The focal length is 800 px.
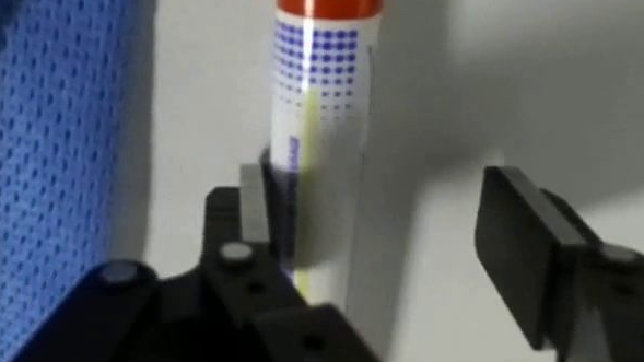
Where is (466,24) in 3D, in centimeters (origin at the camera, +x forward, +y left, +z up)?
(16.7, -2.9, 3.2)

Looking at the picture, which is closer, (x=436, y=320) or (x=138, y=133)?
(x=138, y=133)

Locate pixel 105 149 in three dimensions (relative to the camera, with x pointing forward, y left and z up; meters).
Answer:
(0.164, 0.045, 0.007)

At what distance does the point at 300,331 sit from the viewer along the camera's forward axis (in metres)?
0.101

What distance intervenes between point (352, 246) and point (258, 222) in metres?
0.044

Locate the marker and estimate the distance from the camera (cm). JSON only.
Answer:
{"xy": [322, 67], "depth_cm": 15.2}

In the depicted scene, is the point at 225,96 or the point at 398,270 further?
the point at 398,270

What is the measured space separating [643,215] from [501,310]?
39 mm

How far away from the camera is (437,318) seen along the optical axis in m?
0.200

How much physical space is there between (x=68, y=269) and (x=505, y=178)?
0.312 ft

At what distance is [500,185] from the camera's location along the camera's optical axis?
0.526ft

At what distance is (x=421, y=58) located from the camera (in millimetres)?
169

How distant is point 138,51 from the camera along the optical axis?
16.2 centimetres

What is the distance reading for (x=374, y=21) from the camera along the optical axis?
15.1 cm

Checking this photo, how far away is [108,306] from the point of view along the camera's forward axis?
0.110 meters

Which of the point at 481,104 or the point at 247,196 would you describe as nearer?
the point at 247,196

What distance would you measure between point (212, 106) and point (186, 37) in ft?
0.053

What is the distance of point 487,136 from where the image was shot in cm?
17.9
